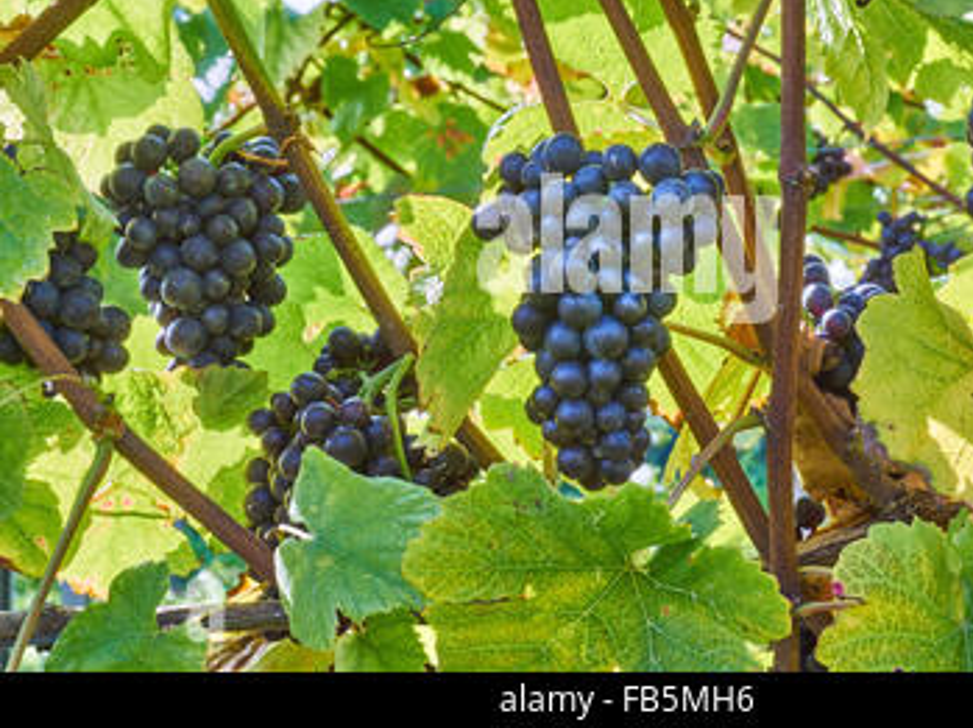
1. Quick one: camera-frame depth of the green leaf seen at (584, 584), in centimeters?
86.0
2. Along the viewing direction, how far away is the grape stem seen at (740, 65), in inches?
35.9
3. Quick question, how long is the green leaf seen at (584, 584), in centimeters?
14.6
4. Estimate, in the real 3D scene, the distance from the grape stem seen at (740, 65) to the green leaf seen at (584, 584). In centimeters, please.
21.8
